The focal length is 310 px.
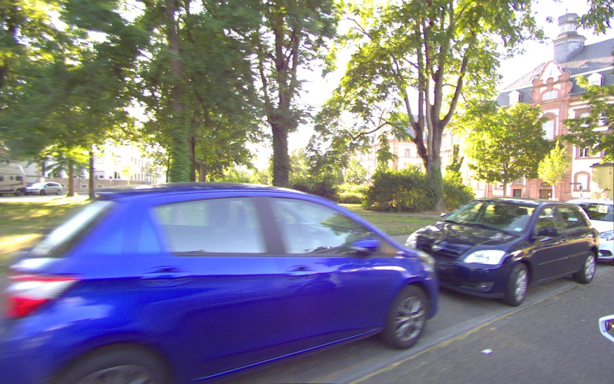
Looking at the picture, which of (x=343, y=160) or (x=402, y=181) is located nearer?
(x=402, y=181)

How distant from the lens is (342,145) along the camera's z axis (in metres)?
22.5

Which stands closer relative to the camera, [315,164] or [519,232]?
[519,232]

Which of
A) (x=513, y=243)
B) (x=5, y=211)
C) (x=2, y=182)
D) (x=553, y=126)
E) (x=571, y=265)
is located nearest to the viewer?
(x=513, y=243)

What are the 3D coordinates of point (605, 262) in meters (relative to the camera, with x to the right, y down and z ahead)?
(7.00, 1.56, 7.43)

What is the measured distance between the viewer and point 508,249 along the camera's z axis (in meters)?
4.35

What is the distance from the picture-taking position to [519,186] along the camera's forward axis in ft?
164

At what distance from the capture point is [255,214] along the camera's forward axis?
236 cm

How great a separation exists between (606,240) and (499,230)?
15.5ft

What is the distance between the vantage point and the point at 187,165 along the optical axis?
25.9ft

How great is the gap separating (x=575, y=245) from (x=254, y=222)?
601 cm

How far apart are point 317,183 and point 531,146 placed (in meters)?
23.1

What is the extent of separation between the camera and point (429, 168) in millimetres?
19563

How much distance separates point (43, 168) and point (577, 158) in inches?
2281

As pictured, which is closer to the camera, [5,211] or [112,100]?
[112,100]

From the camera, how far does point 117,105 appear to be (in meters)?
7.01

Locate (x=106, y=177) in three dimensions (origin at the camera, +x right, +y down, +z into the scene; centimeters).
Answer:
(-4324, -337, 6722)

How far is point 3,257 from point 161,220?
502cm

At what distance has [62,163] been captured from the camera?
13550 millimetres

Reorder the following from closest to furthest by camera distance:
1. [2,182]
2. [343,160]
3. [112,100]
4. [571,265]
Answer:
[571,265], [112,100], [343,160], [2,182]

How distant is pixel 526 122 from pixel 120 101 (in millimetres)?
37637

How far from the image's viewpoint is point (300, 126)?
14.3 m

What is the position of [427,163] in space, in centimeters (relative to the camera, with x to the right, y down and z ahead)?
(732, -183, 1959)
